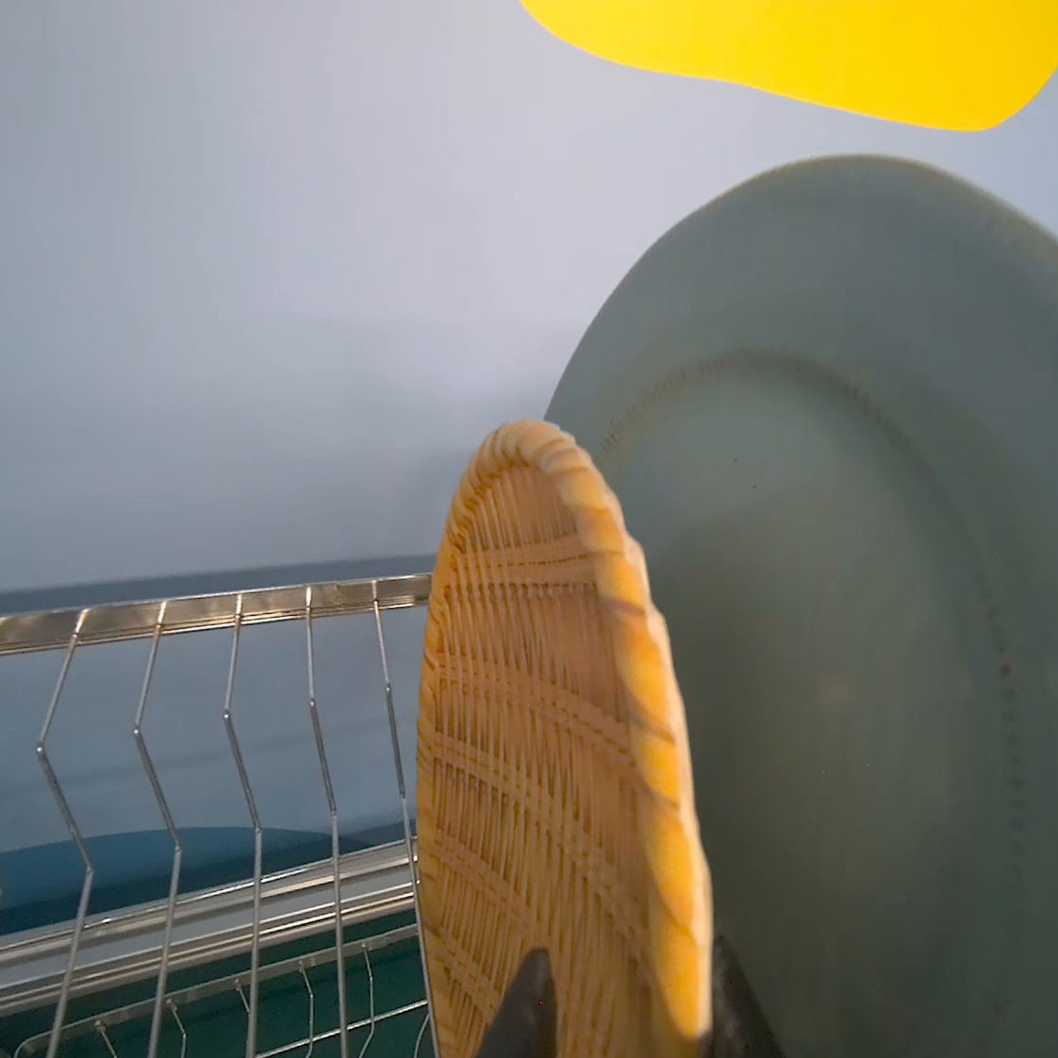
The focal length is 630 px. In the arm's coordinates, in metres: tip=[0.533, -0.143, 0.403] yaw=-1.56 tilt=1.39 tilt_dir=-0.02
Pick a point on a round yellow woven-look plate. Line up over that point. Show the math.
Round yellow woven-look plate: pixel (562, 854)
Where the gripper would land: (615, 971)
Error right in the picture ~ -0.008 m
Error up in the picture ~ 0.033 m
Picture right, in the arm's axes = (cos(yaw), sin(yaw)) = (cos(-1.56), sin(-1.56)) = (0.011, -1.000)
Picture up, in the arm's axes = (-sin(yaw), cos(yaw)) = (1.000, 0.011)
Move = error right * picture right + error up * picture up = -0.008 * (0.011, -1.000) + 0.033 * (1.000, 0.011) = (0.033, 0.008) m
New position = tip + move = (0.533, -0.143) + (0.033, 0.008) = (0.566, -0.135) m
Distance to move = sqrt(0.033**2 + 0.008**2) = 0.034 m
Lined up before the move (within 0.02 m)? 0.034 >= 0.02, so no
